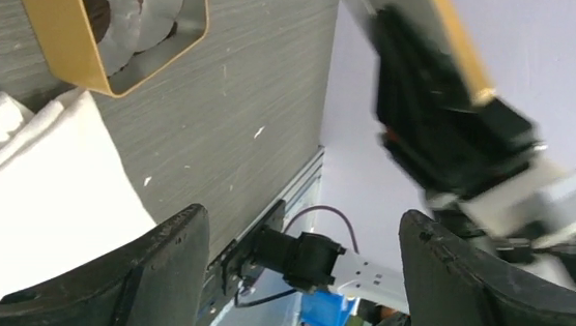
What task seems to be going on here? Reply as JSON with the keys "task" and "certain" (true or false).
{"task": "tabletop manipulation by a robot, with nothing visibly grasped yet", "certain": false}
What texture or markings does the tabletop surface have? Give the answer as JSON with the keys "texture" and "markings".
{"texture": "grey wood-like grain", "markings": "a few small pale flecks"}
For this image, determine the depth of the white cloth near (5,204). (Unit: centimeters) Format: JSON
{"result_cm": 27.7}
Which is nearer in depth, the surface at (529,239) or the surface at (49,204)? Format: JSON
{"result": "surface at (529,239)"}
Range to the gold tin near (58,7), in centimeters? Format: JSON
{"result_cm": 25.8}
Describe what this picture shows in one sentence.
A tilted view from a robot's gripper shows a grey wood-look tabletop with an open gold container and a white cloth on it, with robot hardware and cables beyond the table's edge.
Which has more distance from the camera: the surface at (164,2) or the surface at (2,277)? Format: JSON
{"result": "surface at (164,2)"}
